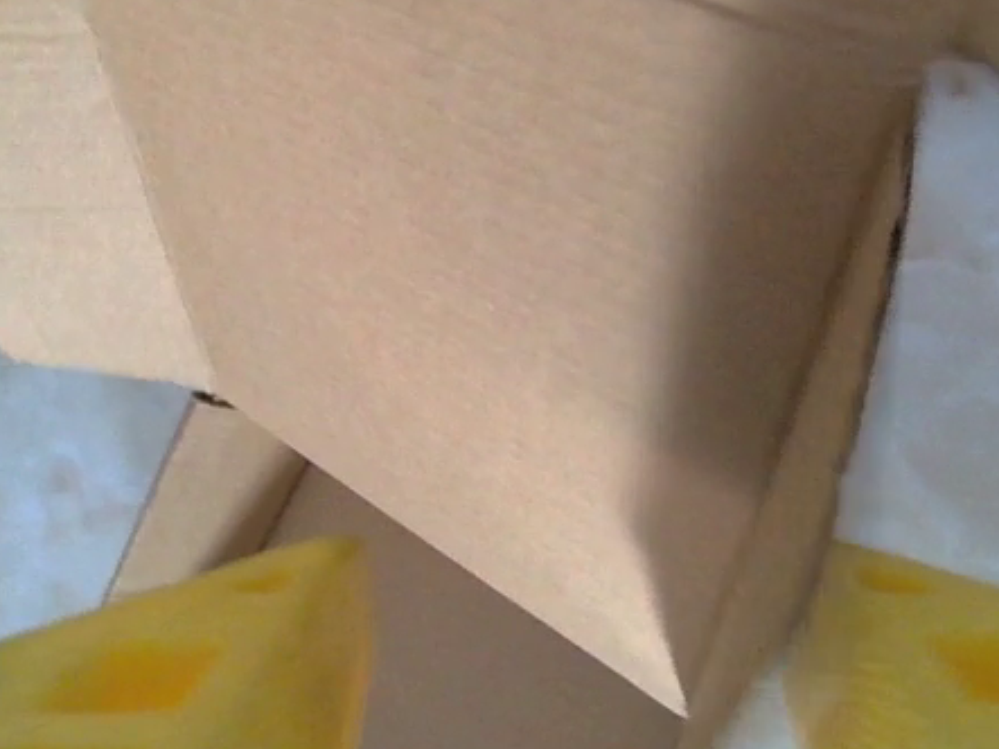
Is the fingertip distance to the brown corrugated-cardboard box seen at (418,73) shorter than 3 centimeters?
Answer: No
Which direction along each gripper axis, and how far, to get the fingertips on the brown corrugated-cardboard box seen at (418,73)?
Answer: Left by 2.3 centimeters; up by 3.8 centimeters; forward by 6.1 centimeters
